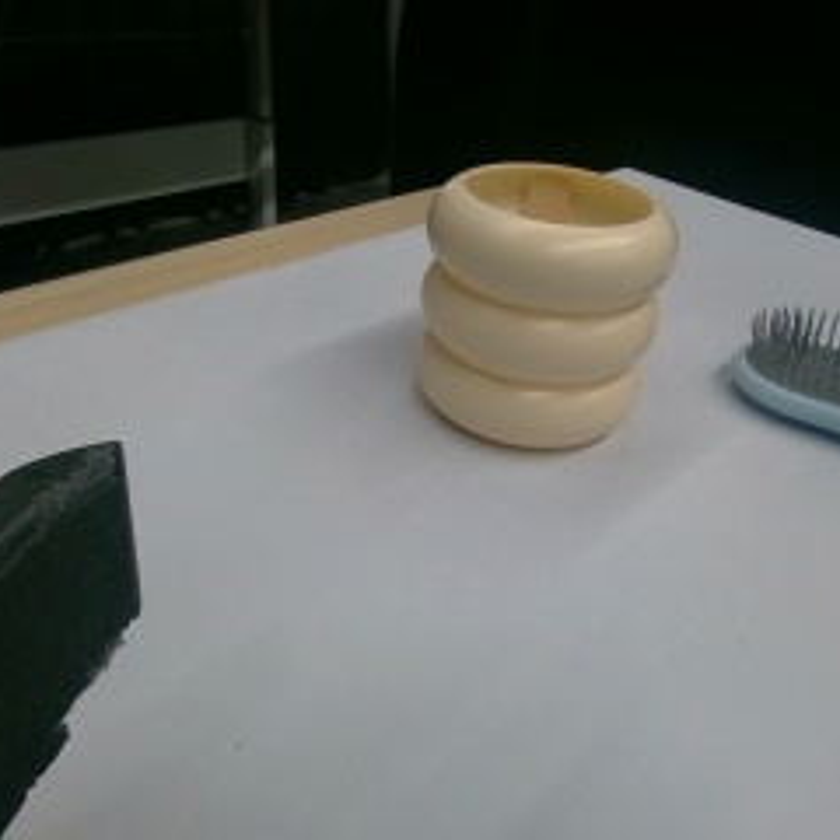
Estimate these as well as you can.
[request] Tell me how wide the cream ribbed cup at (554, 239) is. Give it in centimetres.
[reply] 9.4 centimetres
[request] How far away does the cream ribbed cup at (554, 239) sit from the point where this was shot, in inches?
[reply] 10.9 inches
